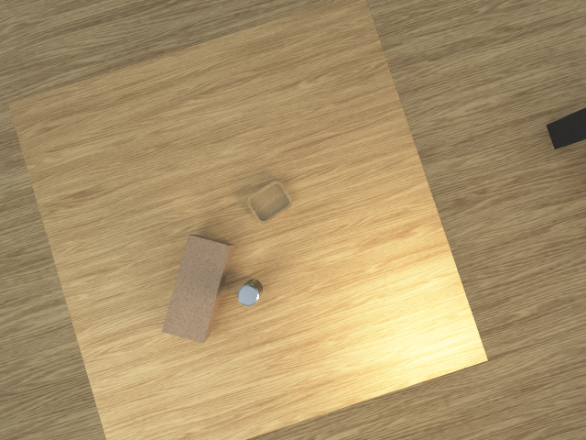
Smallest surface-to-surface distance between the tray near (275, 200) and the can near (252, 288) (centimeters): 16
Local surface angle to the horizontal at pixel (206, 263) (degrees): 0
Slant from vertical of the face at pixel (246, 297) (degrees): 90
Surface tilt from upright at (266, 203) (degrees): 90
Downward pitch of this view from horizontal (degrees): 87
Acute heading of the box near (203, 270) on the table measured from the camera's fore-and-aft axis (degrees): 15
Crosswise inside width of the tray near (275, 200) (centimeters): 7
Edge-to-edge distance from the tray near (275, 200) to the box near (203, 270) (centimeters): 9
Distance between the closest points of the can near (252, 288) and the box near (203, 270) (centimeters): 6
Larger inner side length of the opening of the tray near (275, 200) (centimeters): 10
